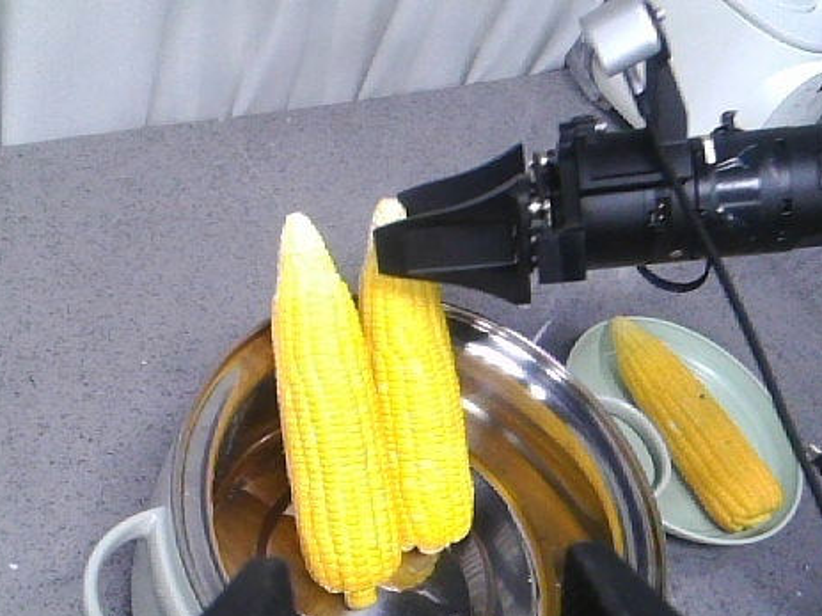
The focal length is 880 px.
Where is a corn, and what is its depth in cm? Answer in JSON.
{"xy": [732, 480], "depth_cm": 61.2}
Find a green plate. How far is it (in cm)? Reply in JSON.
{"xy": [723, 373], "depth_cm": 71.9}
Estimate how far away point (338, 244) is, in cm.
68.8
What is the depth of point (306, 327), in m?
0.40
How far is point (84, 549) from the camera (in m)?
0.48
